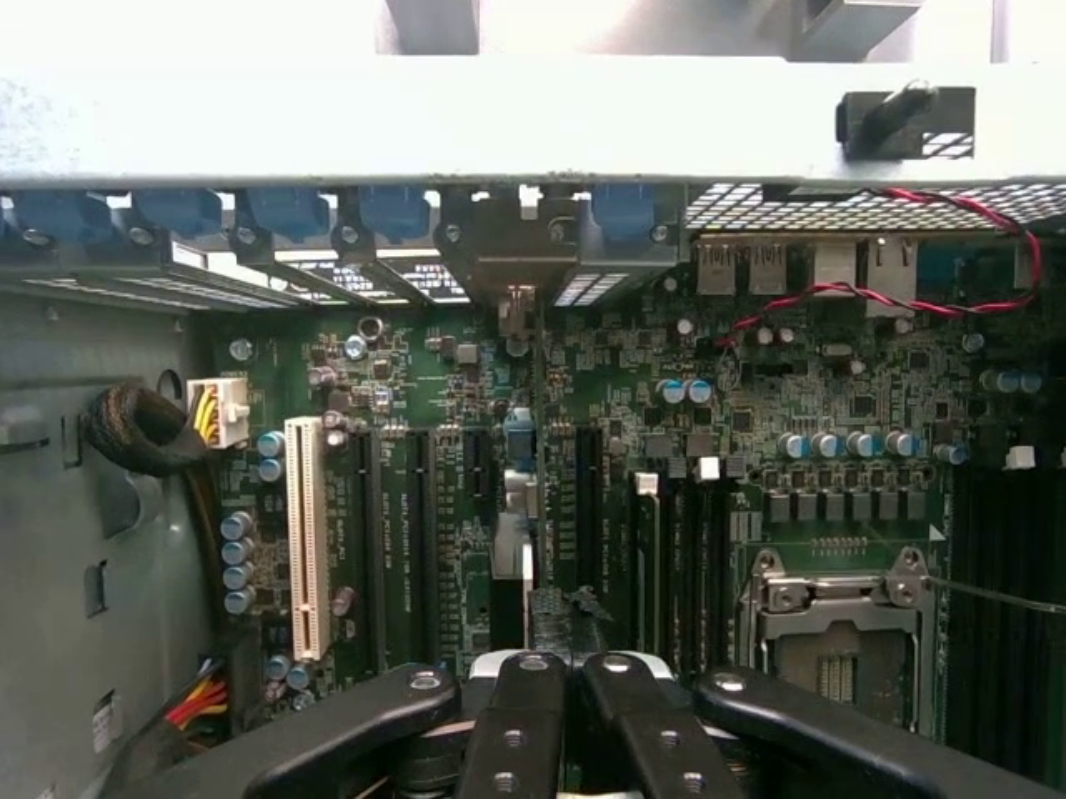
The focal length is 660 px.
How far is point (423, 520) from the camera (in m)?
0.24
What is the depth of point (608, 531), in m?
0.24
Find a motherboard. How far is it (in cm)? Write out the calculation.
Location: (727, 491)
Edge pixels: (222, 472), (953, 494)
Size in pixels = sqrt((953 - 222)^2 + (494 - 472)^2) = 731 px
Physical size ≈ 27.4 cm
Depth = focal length * physical size / size in pixels = 660 * 27.4 / 731 = 24.7 cm
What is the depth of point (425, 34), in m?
0.23
